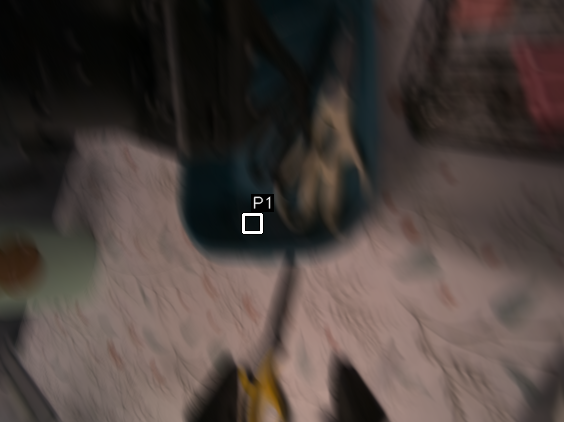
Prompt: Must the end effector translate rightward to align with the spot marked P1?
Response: No

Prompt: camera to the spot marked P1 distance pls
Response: Around 263 mm

